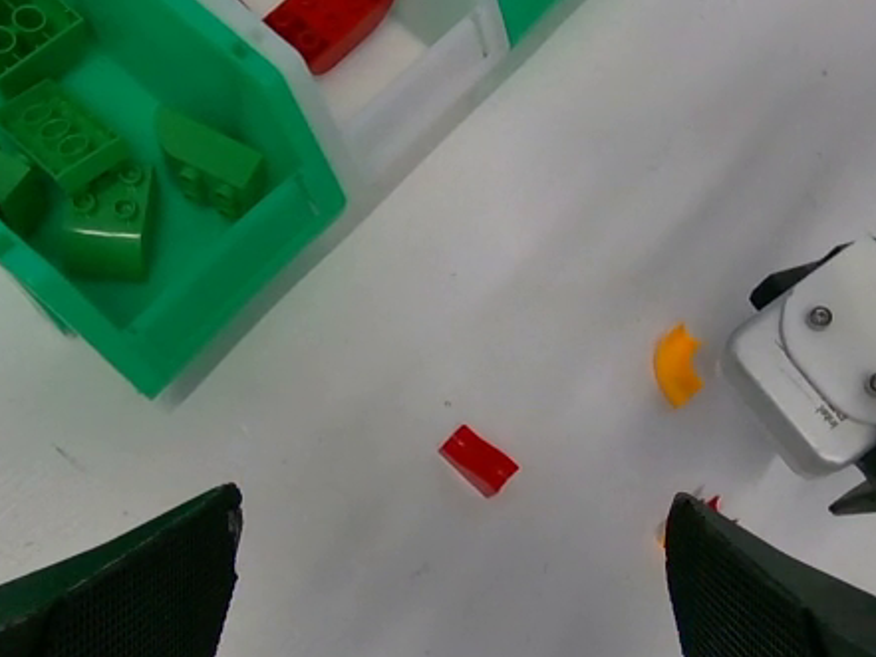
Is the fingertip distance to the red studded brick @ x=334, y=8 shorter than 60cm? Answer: Yes.
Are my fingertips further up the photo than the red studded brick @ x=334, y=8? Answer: No.
